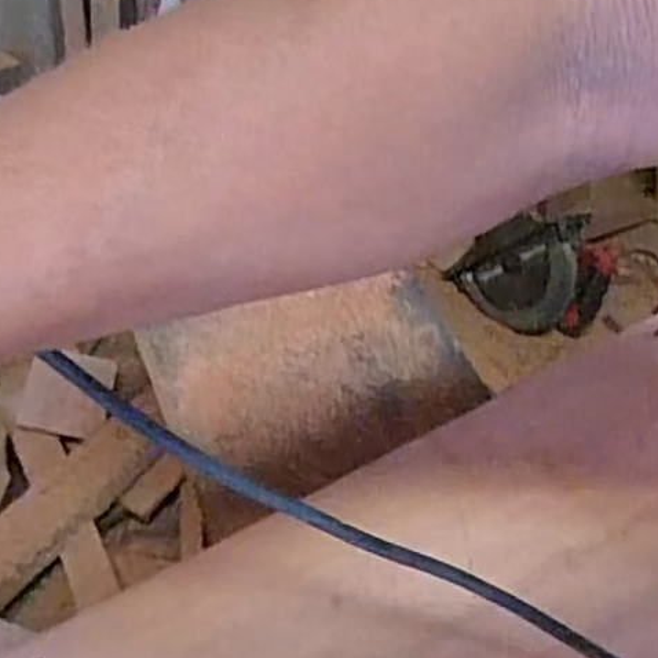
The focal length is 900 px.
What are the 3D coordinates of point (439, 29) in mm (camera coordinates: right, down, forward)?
(26, -71, 206)

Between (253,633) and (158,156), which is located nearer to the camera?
(158,156)

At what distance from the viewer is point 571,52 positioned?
0.215 meters

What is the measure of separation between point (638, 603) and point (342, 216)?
0.333m

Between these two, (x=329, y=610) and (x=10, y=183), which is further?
(x=329, y=610)

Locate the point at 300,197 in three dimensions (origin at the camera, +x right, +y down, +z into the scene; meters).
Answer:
(-0.007, -0.032, 0.217)

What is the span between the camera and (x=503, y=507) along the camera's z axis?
0.499 metres

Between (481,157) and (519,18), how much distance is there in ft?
0.123

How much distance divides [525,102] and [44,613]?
0.884 meters

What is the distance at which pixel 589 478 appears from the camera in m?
0.504

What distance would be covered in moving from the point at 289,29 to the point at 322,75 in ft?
0.045

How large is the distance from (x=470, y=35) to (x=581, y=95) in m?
0.037

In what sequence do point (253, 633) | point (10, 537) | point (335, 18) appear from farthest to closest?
point (10, 537)
point (253, 633)
point (335, 18)

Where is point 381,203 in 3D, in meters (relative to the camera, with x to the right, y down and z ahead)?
(0.014, -0.032, 0.226)

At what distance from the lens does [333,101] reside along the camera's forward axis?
207 millimetres

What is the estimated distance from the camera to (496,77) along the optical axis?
21.3cm

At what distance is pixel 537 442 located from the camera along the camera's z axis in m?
0.516

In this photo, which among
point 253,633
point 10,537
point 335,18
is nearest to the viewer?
point 335,18

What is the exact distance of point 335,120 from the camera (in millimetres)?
209

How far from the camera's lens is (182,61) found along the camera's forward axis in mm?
209

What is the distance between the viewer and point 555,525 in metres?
0.492

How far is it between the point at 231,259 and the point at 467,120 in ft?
0.222

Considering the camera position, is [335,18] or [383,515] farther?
[383,515]
